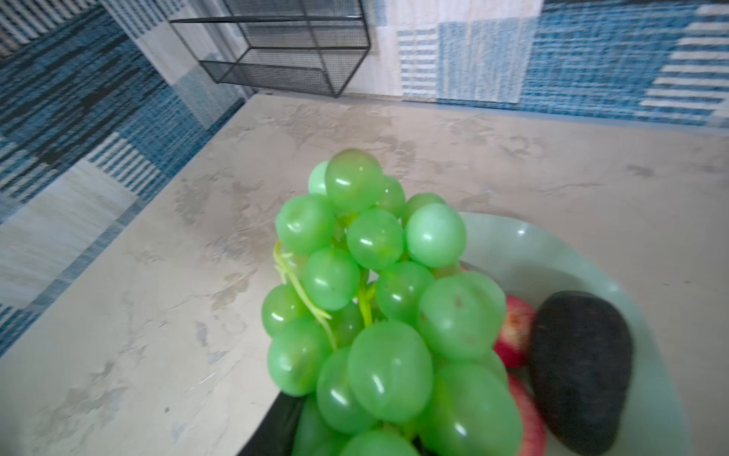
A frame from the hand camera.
Tell me the distance from the camera to the dark avocado at (579, 371). (in cm) Return JSON.
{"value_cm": 15.3}
The spot at (456, 184) and the dark avocado at (579, 371): distance, in cm? Return JSON.
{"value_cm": 23.4}
does the spot at (610, 318) sit closer to the lens than the spot at (60, 391) does
Return JSON.
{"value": true}
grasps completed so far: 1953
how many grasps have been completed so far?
1953 grasps have been completed so far.
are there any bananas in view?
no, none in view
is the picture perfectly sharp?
no, it looks a bit soft and blurry, especially toward the edges.
What is the range offset of the spot at (165, 73) behind the spot at (605, 41), in cm? Return JSON.
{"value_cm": 23.4}
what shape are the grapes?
they're rounded, from nearly spherical to slightly oval.
